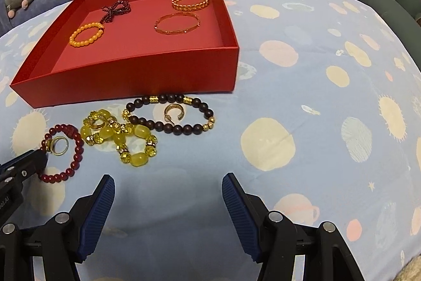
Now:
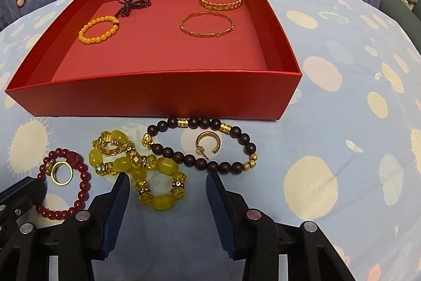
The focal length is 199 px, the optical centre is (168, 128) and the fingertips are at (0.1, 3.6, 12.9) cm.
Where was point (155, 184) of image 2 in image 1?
[133, 147]
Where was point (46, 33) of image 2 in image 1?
[41, 40]
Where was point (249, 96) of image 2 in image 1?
[203, 71]
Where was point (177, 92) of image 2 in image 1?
[146, 73]
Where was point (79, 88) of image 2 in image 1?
[73, 76]
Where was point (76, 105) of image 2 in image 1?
[70, 92]
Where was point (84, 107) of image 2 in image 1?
[76, 94]
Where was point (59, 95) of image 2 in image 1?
[56, 85]
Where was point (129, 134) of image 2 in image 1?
[112, 112]
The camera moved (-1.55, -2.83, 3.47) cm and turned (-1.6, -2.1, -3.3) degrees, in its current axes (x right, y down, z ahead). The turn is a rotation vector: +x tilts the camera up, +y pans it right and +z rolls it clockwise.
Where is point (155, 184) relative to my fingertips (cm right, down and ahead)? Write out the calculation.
In image 1: (133, 147)
Lens distortion: small
Without the rotation = (133, 147) rotated by (1.6, 2.1, 3.3) degrees = (140, 139)
Disparity in y = 139 − 184 = -45 px
Pixels from centre = 139 − 128 = 11 px
Depth = (focal length × move down − pixels from centre × move ahead) ÷ disparity = (199 × (-2.83) − 11 × 3.47) ÷ (-45) = (-563.17 − 38.17) ÷ (-45) = -601.34 ÷ (-45) = 13.4 cm
Right of the camera = (x − centre x) × depth ÷ focal length = (155 − 168) × 13.4 ÷ 199 = -0.9 cm
Down from the camera = (y − centre y) × depth ÷ focal length = (184 − 128) × 13.4 ÷ 199 = 3.8 cm
From the fingertips = (right, down, depth) − fingertips = (-0.9, 3.8, 13.4) − (0.1, 3.6, 12.9) = (-1.0, 0.2, 0.5) cm
Would closing now pinch that exact spot? yes
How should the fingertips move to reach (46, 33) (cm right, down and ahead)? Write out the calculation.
In image 1: (41, 40)
Lens distortion: too large to triangulate
Estimated depth ≈ 18.3 cm
Right of the camera ≈ -14.4 cm
Down from the camera ≈ -11.3 cm
From the fingertips = (right, down, depth) − fingertips = (-14.4, -11.3, 18.3) − (0.1, 3.6, 12.9) = (-14.5, -14.9, 5.4) cm
Would closing now pinch that exact spot? no
